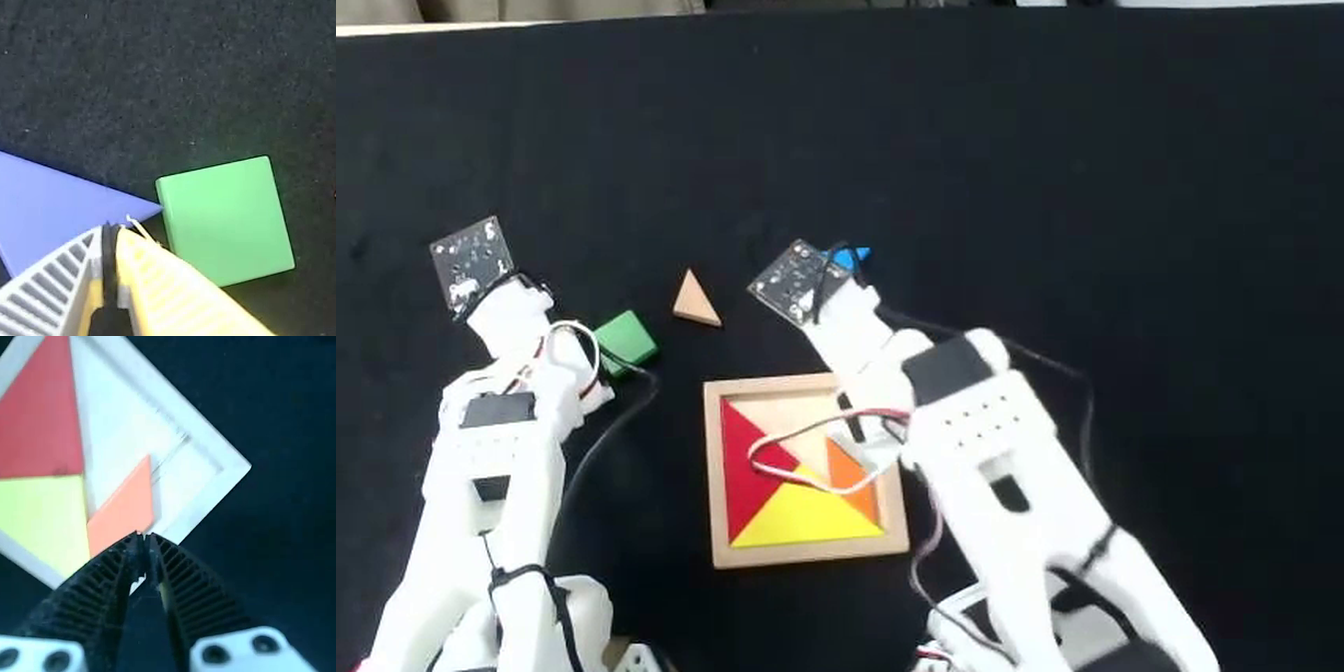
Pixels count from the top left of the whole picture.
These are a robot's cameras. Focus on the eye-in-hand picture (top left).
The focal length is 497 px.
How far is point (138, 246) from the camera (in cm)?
12.3
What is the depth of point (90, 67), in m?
0.155
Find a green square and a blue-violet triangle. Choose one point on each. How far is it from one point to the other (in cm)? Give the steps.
Green square: at (224, 219), depth ≈ 14.7 cm
Blue-violet triangle: at (23, 196), depth ≈ 14.0 cm
Gap across the image ≈ 5.8 cm
Depth gap = 14.7 - 14.0 = 0.7 cm
Distance = √(gap across the image² + depth gap²) = √(5.8² + 0.7²) = 5.8 cm
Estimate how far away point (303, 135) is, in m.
0.165
